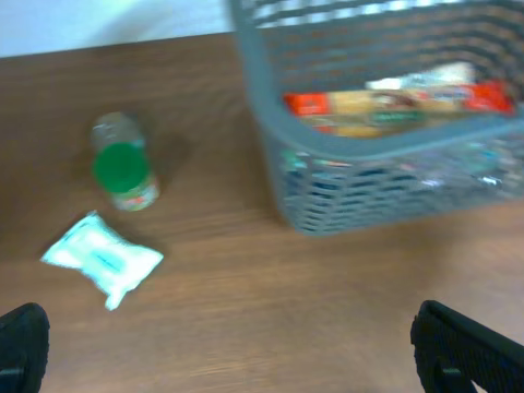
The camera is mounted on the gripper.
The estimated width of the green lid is 6.7 cm.
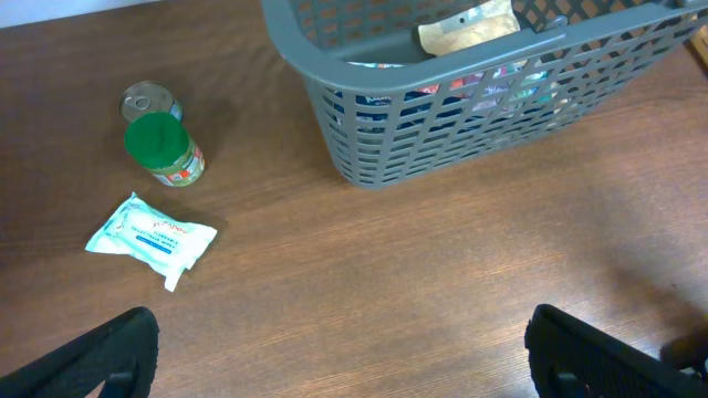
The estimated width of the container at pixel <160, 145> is 6.2 cm.
